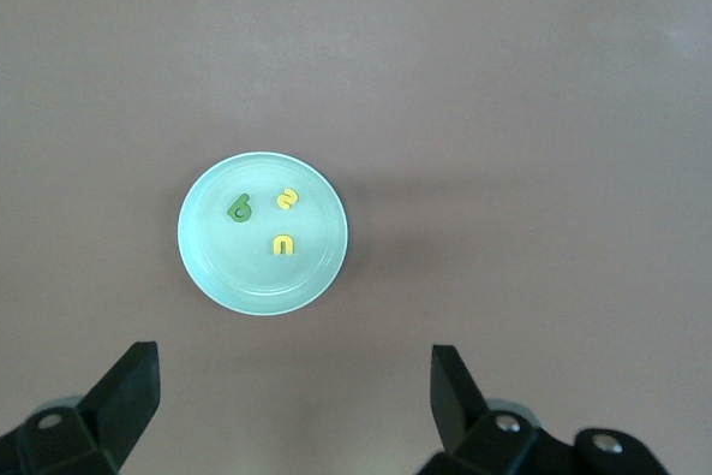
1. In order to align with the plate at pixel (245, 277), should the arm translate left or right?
left
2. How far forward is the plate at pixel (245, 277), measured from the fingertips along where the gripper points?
40.2 cm
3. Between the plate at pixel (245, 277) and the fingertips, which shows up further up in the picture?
the plate at pixel (245, 277)
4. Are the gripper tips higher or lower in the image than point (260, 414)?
higher
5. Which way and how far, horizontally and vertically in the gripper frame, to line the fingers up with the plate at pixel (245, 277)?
9.1 cm left / 9.7 cm down
